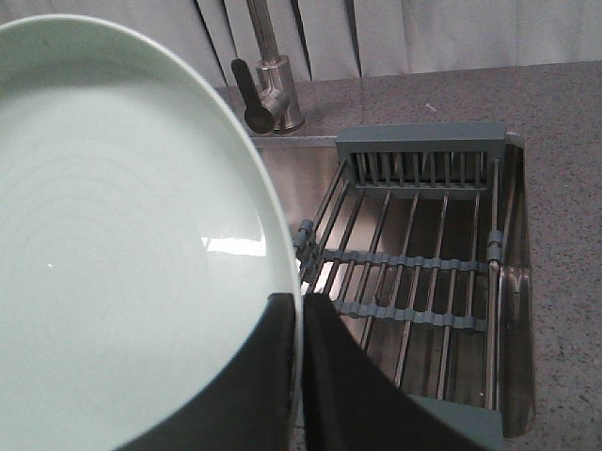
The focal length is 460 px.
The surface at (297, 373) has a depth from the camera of 10.8 cm.
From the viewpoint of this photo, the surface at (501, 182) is 49.2 cm away.
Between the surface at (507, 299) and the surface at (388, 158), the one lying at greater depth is the surface at (388, 158).
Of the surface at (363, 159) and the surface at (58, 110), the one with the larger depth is the surface at (363, 159).
